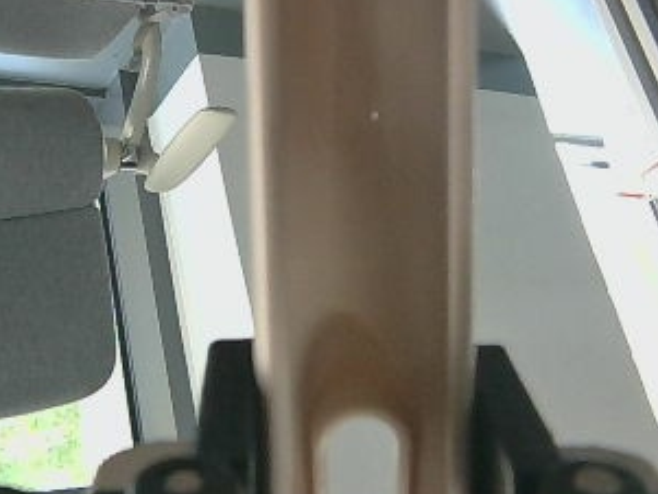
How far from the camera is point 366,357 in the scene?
13.9 cm

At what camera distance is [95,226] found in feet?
3.864

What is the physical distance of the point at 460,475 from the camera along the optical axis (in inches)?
5.60

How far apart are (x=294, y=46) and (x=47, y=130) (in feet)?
3.488

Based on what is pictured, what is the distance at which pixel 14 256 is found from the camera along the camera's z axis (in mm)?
1123

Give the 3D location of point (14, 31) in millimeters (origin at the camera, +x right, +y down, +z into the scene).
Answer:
(-357, -244, 1118)

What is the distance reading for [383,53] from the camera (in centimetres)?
13.4

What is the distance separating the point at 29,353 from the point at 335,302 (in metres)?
1.045

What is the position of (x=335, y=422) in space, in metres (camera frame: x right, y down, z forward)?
(0.001, 0.024, 0.141)

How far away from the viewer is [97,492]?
4.44 inches

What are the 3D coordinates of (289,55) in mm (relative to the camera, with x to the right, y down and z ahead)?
(-5, -26, 134)

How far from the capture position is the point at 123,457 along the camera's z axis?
0.385 feet

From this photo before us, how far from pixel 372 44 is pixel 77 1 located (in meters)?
1.034

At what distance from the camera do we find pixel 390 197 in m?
0.136

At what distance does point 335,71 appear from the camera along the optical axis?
13.4 centimetres
